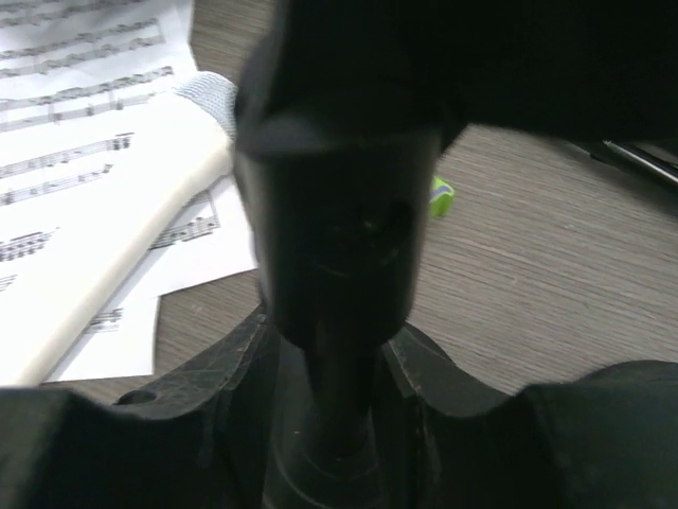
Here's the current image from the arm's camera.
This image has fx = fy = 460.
camera to the black round-based mic mount at pixel (337, 245) distance pls
Answer in centimeters. No need to be exact. Answer in JSON.

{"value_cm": 7}

camera to the spot at pixel (429, 273) distance pls
Answer in centimeters. No need to be exact. Answer in JSON.

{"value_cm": 22}

camera to the spot at pixel (134, 369) distance pls
Answer in centimeters. No need to be exact. Answer in JSON.

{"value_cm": 19}

camera to the spot at pixel (668, 315) distance pls
Answer in centimeters. No need to be exact. Answer in JSON.

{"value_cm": 22}

camera to the spot at pixel (56, 322) distance pls
Answer in centimeters. No need to be exact. Answer in JSON.

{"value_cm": 19}

